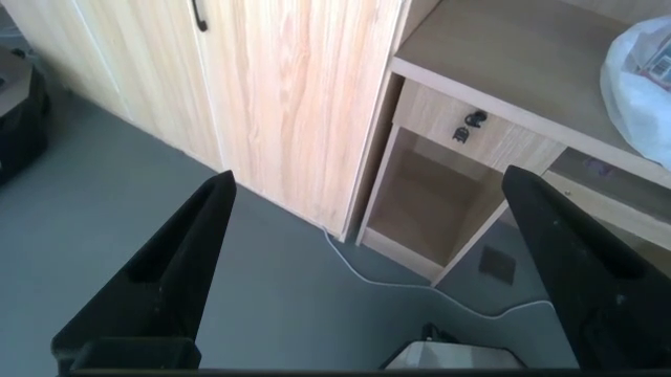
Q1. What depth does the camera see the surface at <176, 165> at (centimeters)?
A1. 120.1

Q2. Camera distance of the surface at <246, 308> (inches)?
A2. 38.1

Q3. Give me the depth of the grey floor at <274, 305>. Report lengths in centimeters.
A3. 98.6

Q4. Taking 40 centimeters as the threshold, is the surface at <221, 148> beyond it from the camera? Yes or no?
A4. Yes

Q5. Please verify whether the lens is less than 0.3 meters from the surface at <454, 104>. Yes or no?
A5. No

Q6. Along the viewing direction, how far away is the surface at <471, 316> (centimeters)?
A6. 104.7

